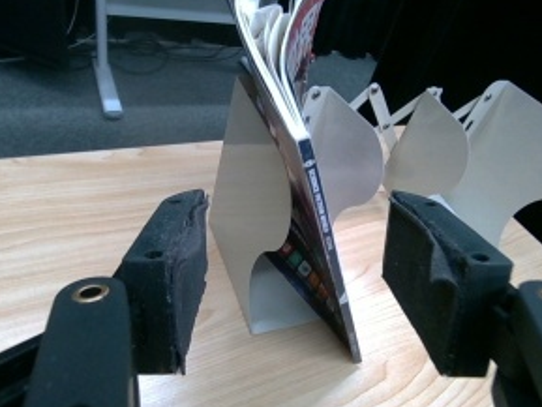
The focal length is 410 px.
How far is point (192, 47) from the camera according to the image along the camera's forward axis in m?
2.17

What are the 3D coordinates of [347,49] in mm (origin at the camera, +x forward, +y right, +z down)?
(2513, 472, -949)

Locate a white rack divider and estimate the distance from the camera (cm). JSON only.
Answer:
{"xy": [239, 199], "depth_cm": 34.2}

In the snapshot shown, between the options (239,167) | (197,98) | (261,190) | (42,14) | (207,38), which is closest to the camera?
(261,190)

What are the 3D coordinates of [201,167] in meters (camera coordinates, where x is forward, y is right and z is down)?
(0.496, -0.085, -0.044)

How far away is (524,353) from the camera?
6.2 cm

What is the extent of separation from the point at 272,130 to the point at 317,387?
8.50 inches

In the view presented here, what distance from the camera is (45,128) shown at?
1.45m

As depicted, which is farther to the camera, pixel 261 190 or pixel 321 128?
pixel 321 128

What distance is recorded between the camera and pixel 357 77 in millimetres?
2395

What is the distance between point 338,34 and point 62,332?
8.504 feet

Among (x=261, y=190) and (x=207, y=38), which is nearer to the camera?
(x=261, y=190)

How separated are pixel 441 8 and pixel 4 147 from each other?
1493 millimetres

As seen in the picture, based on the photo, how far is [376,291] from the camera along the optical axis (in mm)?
426

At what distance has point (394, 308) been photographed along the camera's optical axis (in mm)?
416

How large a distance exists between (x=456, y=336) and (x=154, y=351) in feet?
0.18

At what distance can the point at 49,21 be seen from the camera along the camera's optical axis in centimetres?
149.0

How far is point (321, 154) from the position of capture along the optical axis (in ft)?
1.35
